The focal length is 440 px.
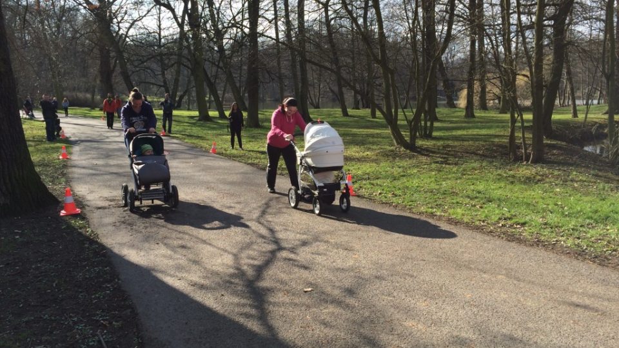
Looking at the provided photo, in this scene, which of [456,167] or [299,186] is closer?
[299,186]

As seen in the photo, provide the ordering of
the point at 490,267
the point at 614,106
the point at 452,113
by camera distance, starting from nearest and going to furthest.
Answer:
the point at 490,267, the point at 614,106, the point at 452,113

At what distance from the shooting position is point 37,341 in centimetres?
344

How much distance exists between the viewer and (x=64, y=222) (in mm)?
6598

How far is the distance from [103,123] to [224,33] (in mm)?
15665

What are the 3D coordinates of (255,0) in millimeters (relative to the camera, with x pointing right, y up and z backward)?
(-2183, 7019, -17984)

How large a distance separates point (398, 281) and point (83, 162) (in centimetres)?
1093

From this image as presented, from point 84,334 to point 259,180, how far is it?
693cm

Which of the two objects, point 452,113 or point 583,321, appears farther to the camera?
point 452,113

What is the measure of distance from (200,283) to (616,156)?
1362cm

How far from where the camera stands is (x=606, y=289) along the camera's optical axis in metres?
4.44

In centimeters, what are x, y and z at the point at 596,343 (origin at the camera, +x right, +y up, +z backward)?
(223, -132, -344)

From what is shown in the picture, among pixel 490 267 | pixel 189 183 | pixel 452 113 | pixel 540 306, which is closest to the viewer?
pixel 540 306

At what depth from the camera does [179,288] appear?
4453mm

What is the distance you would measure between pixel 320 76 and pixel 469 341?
1609 inches

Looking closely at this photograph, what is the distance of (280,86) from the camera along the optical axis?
41.8 metres

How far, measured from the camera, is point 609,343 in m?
3.44

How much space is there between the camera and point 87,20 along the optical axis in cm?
1711

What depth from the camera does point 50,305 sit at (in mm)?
4031

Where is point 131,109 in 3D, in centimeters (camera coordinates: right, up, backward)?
(-313, 113, -780)

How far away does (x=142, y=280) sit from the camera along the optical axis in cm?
462

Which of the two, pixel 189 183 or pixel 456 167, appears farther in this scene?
pixel 456 167

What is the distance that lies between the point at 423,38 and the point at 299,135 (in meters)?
7.43
